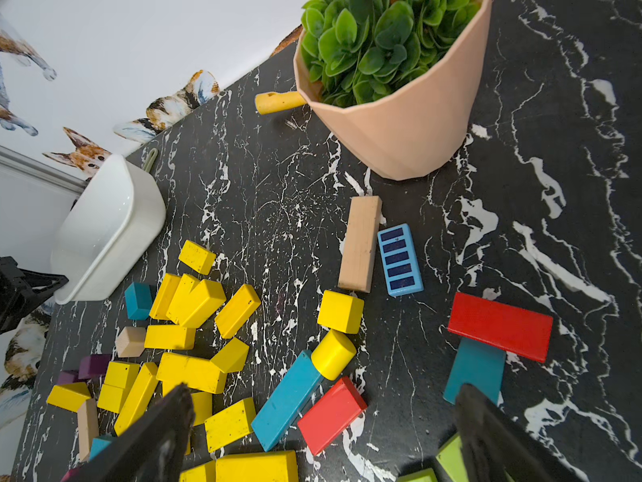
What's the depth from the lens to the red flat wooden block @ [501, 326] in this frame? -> 18.9 centimeters
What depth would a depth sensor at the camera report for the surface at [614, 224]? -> 18.5 centimeters
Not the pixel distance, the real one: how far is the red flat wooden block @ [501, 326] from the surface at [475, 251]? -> 6.0 centimeters
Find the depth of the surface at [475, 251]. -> 22.5 centimeters
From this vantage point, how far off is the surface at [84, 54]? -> 48.1 centimeters
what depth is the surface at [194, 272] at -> 40.4 centimeters
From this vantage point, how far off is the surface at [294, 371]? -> 26.2 centimeters
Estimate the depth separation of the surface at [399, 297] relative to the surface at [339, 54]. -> 4.5 centimeters
